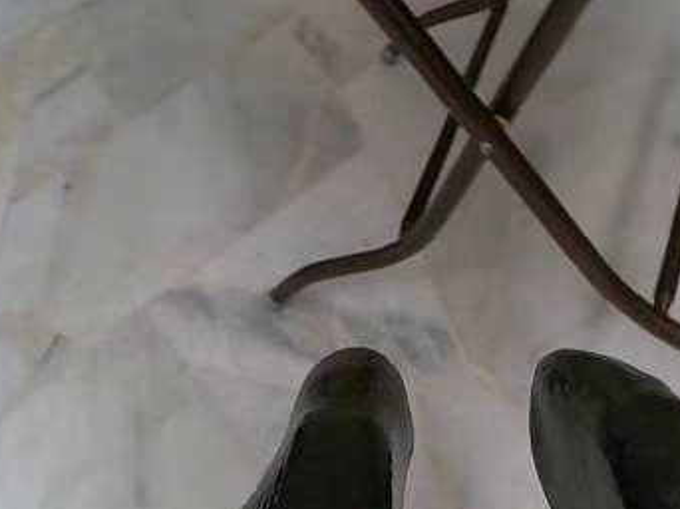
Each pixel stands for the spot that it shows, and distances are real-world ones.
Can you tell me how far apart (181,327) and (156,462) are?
175 millimetres

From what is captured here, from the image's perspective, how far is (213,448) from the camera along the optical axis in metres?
0.888

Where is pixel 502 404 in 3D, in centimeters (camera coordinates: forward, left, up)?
(81.4, -16.7, -15.5)

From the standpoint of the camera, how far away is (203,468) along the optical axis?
2.875ft

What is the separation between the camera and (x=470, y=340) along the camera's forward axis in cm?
86.8

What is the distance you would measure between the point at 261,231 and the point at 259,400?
9.45 inches

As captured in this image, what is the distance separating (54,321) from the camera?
3.520 feet

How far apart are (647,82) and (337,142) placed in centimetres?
40.2

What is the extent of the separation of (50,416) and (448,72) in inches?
26.84

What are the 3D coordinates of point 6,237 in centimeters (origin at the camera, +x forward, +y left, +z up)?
(119.6, 48.1, 2.2)

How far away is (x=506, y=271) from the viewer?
2.962ft

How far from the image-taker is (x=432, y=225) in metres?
0.723

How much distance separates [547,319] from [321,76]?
0.525m

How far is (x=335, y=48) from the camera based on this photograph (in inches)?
47.75

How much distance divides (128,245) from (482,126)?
25.85 inches

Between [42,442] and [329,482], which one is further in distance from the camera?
[42,442]

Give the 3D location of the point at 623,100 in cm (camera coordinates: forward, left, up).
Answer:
(99.2, -35.0, 18.9)

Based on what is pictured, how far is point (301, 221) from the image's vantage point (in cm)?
103.4

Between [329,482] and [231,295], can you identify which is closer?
[329,482]

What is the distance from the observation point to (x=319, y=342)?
3.033 ft
